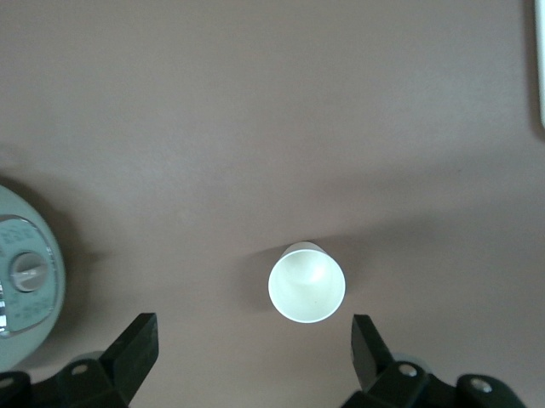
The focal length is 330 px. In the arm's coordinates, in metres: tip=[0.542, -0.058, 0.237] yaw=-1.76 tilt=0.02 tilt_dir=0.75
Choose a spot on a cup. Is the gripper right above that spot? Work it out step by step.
Cup: at (307, 285)
Spot straight below the gripper: (271, 242)
Error right in the picture ≈ 0.044 m
Error up in the picture ≈ -0.052 m
Picture right, in the arm's axes = (cos(yaw), sin(yaw)) = (cos(-1.76), sin(-1.76)) = (-0.188, -0.982)
Picture up, in the arm's axes = (-sin(yaw), cos(yaw)) = (0.982, -0.188)
Move = error right × picture right + error up × picture up = 0.044 × (-0.188, -0.982) + (-0.052) × (0.982, -0.188) = (-0.059, -0.033) m
Goal = tip + move = (0.542, -0.058) + (-0.059, -0.033) = (0.483, -0.091) m
Length of the move = √((-0.059)² + (-0.033)²) = 0.068 m
Lined up (within 0.02 m)? 0.068 ≥ 0.02, so no
